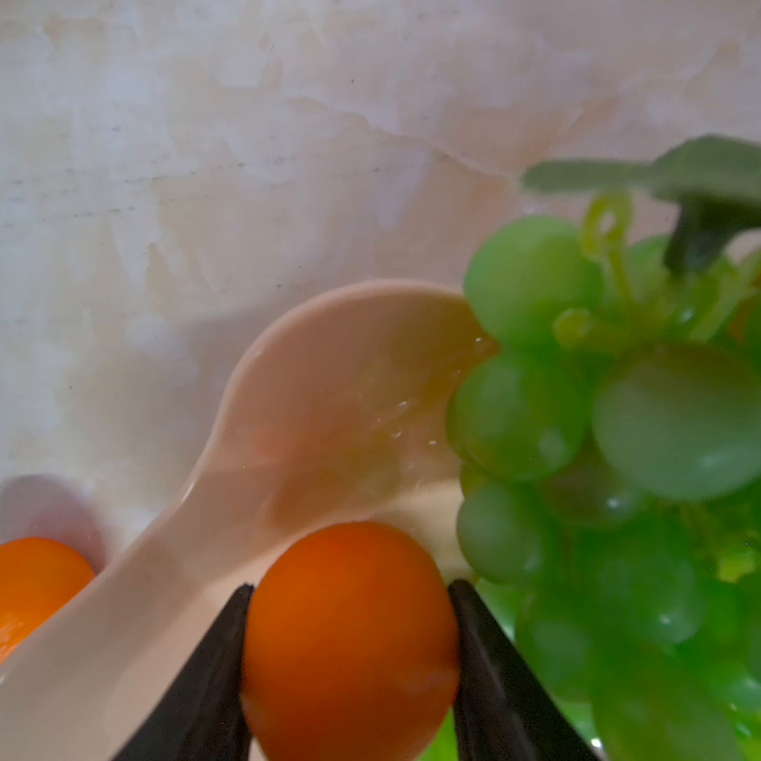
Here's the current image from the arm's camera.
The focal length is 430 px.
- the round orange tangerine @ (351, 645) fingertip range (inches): 1.1
